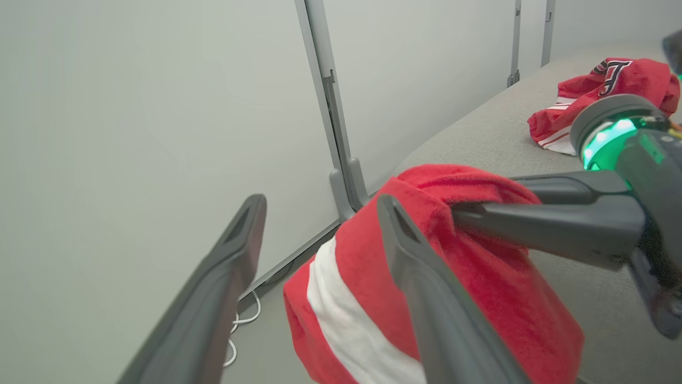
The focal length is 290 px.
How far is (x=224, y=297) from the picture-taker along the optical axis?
0.07 m

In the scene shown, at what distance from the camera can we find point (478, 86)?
1231 mm

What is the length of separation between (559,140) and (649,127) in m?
0.37

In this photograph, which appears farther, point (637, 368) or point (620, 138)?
point (637, 368)

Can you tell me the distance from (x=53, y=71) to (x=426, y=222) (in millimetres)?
574

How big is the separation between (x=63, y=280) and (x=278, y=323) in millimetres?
444

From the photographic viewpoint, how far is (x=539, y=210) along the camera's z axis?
109 millimetres

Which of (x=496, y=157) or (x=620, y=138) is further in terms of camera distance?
(x=496, y=157)

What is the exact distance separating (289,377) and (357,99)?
0.70 metres

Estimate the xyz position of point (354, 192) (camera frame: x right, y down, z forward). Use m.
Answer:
(0.042, 0.002, 0.909)

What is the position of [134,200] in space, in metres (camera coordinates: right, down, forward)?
(-0.382, 0.015, 0.516)

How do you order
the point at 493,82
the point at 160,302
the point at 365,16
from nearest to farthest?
the point at 160,302 → the point at 365,16 → the point at 493,82

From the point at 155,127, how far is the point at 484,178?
563 mm

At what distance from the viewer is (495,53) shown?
124.6 cm

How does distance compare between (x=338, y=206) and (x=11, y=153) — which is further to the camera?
(x=338, y=206)

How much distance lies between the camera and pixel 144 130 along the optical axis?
495mm

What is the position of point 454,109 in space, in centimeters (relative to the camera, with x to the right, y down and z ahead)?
(45.7, -33.3, 116.0)

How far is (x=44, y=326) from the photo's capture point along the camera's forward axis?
1.543ft

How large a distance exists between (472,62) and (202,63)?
1.04m

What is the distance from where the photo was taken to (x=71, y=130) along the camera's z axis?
0.43 metres

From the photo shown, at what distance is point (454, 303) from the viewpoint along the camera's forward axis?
65mm

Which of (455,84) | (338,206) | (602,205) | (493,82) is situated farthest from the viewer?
(493,82)

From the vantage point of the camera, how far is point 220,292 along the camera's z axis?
70 mm
